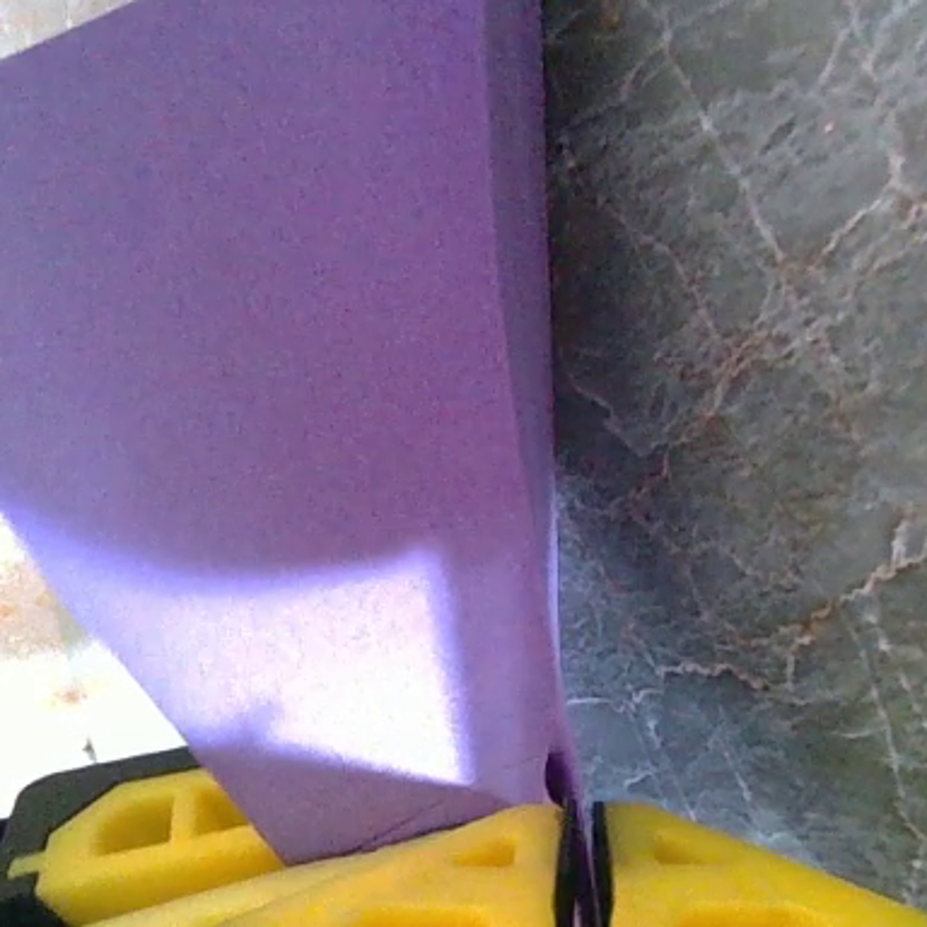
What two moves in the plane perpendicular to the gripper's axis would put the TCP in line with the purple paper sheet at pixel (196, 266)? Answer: left: 3.4 cm, up: 5.5 cm
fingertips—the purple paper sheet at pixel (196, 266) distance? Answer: about 6.6 cm
